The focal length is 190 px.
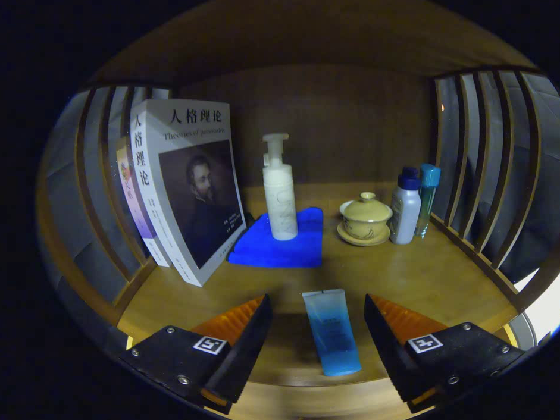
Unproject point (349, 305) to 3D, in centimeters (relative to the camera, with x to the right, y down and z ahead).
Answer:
(7.3, 12.2, 18.2)

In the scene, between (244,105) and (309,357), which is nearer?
(309,357)

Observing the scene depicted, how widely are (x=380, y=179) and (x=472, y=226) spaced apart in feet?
0.693

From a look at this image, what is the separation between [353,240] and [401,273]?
0.096m

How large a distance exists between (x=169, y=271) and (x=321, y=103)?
1.353 feet

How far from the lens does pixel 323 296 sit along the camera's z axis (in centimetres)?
19.2

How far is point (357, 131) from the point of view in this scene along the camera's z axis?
1.014 ft

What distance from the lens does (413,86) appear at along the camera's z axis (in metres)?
0.234

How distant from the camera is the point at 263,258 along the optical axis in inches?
10.50

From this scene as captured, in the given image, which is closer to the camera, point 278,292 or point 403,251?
point 278,292

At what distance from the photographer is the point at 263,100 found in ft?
0.985

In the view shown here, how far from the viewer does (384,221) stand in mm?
250

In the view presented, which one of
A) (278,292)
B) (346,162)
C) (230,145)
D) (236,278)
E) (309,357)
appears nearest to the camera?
(309,357)

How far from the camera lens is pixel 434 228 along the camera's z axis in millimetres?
288

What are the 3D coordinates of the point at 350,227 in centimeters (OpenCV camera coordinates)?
(10.5, 3.0, 27.7)

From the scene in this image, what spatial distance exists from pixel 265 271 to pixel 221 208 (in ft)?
0.409

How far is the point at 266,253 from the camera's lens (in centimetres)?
26.8
